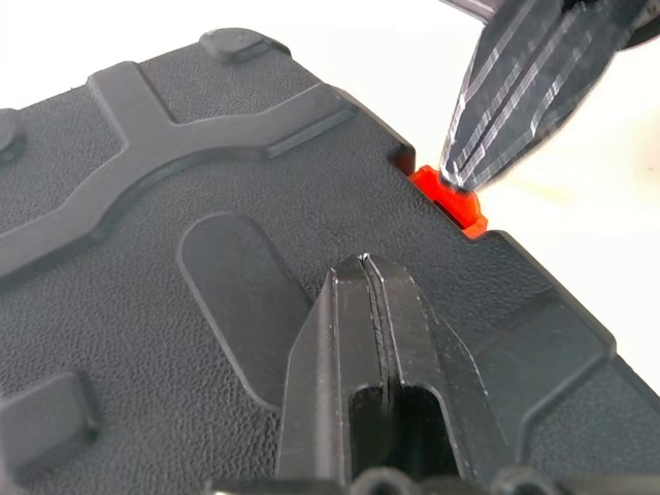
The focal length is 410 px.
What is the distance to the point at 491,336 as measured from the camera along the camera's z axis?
0.104 meters

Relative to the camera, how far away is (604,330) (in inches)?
4.02

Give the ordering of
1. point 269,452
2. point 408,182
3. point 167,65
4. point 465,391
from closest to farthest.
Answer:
1. point 465,391
2. point 269,452
3. point 408,182
4. point 167,65

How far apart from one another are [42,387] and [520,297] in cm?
11.9

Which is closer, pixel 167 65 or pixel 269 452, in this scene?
pixel 269 452

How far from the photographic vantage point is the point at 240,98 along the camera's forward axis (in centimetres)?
15.2

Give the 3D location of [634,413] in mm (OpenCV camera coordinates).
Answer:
(73, 40, 98)

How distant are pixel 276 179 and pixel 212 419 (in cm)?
7.6

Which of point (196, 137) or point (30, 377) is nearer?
point (30, 377)

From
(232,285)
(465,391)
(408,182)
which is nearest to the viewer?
(465,391)

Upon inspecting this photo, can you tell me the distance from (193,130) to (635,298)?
0.598 feet

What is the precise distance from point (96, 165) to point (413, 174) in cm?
11.0

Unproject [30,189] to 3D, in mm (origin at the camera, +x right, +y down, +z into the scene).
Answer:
(-101, -20, 137)

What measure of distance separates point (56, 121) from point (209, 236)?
9.1cm

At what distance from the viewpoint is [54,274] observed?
0.375ft

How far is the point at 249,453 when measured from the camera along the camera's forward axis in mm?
87

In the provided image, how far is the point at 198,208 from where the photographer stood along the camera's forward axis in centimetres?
12.8

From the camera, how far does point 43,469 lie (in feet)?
0.276

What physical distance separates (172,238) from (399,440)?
89 millimetres

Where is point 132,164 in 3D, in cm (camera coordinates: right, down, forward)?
(-6.9, -2.9, 14.1)

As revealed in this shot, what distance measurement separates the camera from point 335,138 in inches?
5.58

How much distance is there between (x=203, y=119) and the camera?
155mm

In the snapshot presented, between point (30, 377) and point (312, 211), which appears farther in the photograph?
point (312, 211)
